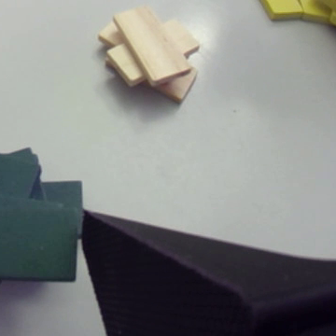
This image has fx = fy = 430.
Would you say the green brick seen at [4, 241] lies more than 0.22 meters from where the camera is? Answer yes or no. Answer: no
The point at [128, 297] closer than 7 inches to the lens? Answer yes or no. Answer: yes
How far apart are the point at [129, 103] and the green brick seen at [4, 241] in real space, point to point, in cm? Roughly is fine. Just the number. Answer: 9
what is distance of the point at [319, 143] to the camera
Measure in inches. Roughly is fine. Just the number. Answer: 8
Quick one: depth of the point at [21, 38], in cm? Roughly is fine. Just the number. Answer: 19
